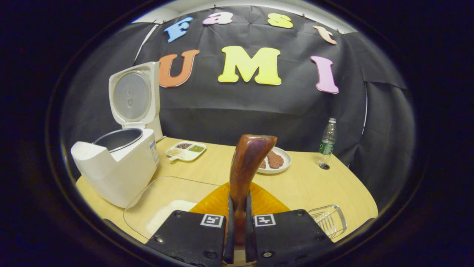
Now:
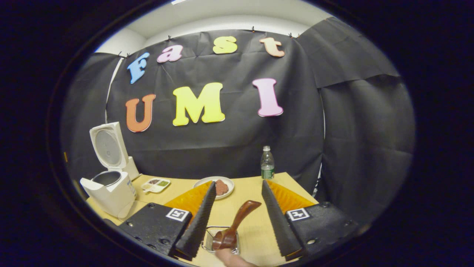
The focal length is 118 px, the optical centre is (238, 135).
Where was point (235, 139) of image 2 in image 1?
[290, 108]
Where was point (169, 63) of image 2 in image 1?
[218, 25]
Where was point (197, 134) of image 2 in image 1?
[245, 95]
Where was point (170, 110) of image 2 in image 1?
[216, 66]
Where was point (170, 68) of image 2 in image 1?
[219, 29]
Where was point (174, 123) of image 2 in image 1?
[220, 79]
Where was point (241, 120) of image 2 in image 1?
[297, 89]
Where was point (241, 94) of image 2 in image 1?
[299, 64]
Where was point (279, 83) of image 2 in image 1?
[335, 65]
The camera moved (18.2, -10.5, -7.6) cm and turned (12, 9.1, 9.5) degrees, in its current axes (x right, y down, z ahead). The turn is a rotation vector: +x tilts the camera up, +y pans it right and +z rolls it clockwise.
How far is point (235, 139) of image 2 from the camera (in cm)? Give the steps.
Match in image 1: (290, 108)
Lens distortion: too large to triangulate
Depth: about 73.1 cm
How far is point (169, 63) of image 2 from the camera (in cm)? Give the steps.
Match in image 1: (218, 25)
Lens distortion: too large to triangulate
Depth: about 64.6 cm
